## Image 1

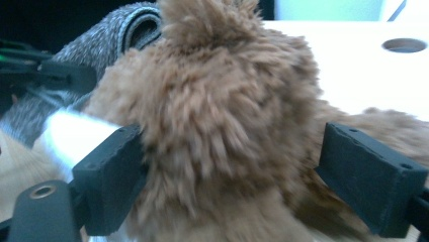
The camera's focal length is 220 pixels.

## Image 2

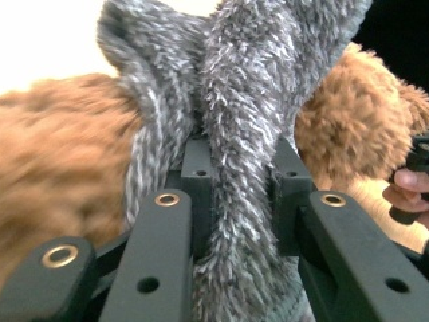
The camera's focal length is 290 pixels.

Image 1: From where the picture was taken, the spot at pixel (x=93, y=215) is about 6 cm away.
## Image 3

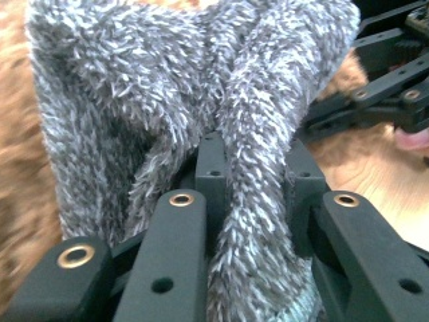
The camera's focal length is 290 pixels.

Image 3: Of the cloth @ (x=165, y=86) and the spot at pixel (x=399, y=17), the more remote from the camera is the spot at pixel (x=399, y=17).
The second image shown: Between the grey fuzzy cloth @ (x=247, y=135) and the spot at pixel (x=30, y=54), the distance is 26 cm.
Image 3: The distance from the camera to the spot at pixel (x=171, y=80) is 10 cm.
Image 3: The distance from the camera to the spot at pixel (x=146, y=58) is 9 cm.
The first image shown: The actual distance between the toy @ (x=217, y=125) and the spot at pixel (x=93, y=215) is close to 5 cm.
